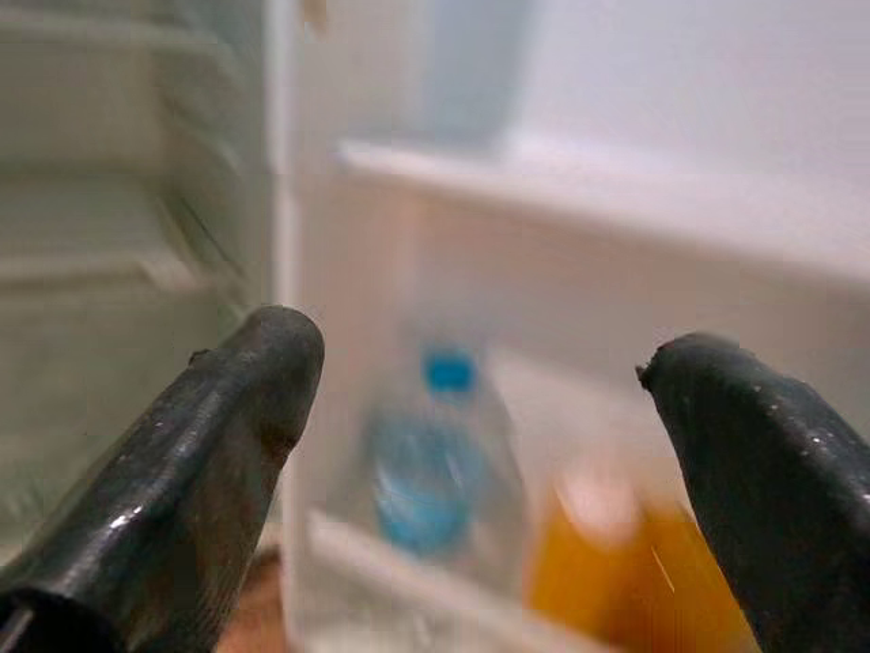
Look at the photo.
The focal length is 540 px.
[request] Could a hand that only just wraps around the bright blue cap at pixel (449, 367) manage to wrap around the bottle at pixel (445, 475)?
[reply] no
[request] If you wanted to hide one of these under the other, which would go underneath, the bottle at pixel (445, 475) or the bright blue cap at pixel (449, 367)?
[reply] the bright blue cap
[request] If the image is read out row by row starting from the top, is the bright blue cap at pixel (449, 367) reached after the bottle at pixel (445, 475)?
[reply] no
